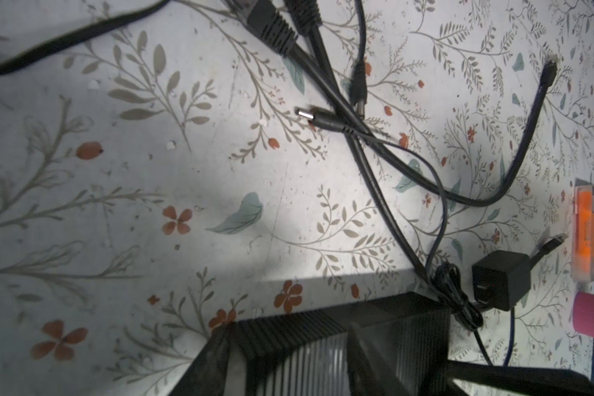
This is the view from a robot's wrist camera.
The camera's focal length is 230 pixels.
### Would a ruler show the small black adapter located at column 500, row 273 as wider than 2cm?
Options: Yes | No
Yes

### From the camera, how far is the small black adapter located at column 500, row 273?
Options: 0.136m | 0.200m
0.200m

